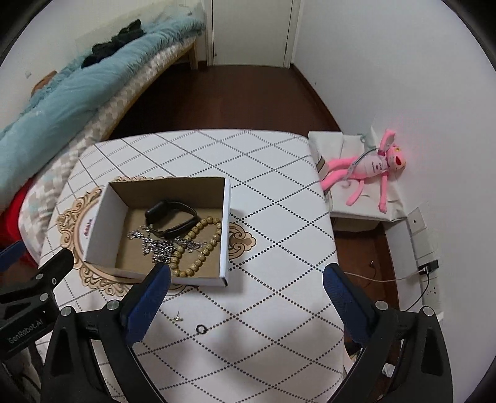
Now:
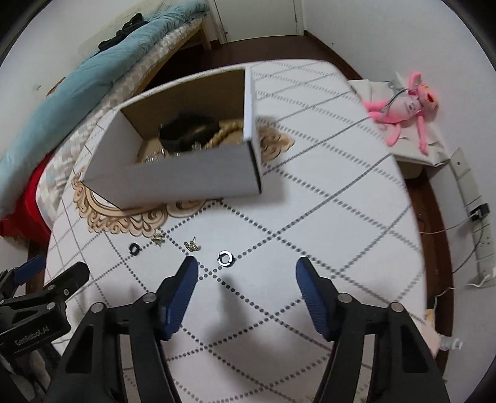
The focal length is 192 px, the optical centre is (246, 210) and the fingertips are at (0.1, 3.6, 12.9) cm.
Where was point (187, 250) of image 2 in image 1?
[173, 320]
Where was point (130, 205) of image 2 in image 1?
[123, 277]
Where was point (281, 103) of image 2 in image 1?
[252, 194]
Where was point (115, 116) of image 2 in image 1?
[105, 189]
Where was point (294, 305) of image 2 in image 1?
[246, 359]
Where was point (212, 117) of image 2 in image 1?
[192, 209]
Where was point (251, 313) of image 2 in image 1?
[218, 362]
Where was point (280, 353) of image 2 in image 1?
[238, 385]
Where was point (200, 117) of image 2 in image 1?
[183, 205]
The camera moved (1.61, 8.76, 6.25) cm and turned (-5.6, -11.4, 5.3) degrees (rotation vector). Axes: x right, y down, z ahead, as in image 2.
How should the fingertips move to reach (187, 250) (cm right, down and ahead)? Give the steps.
In image 1: (173, 320)
Lens distortion: too large to triangulate
Depth by eye ≈ 16.6 cm
Right of the camera ≈ -5.3 cm
Down from the camera ≈ 3.6 cm
Offset = (right, down, depth) - fingertips = (-5.3, 3.6, 16.6) - (0.1, 3.6, 12.9) = (-5.4, 0.0, 3.7) cm
Would closing now pinch that exact spot? no
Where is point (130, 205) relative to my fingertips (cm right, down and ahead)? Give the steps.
In image 1: (123, 277)
Lens distortion: too large to triangulate
Depth by eye ≈ 18.8 cm
Right of the camera ≈ -13.2 cm
Down from the camera ≈ -0.7 cm
Offset = (right, down, depth) - fingertips = (-13.2, -0.7, 18.8) - (0.1, 3.6, 12.9) = (-13.3, -4.3, 5.9) cm
Would closing now pinch that exact spot? no
